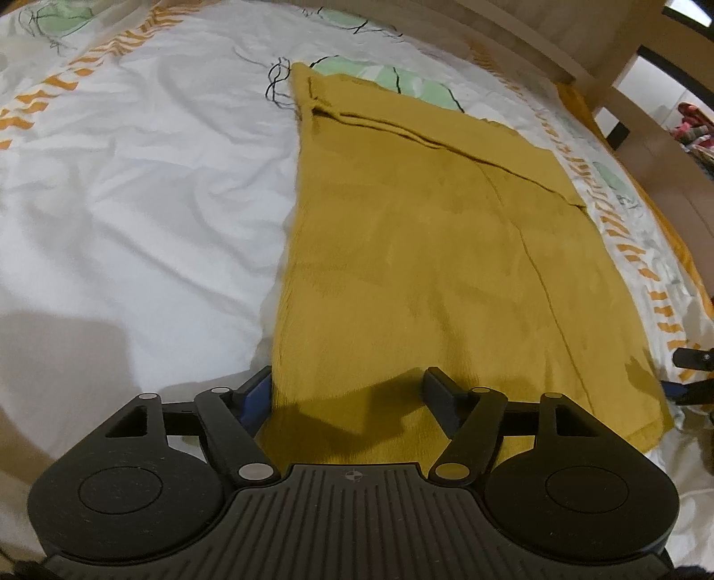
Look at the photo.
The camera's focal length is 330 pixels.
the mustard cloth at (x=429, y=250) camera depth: 21.5 centimetres
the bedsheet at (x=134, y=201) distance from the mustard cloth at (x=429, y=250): 19.1 centimetres
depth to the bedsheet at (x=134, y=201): 16.4 centimetres
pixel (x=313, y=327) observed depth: 15.0 centimetres
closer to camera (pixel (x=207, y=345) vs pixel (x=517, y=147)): Pixel (x=207, y=345)
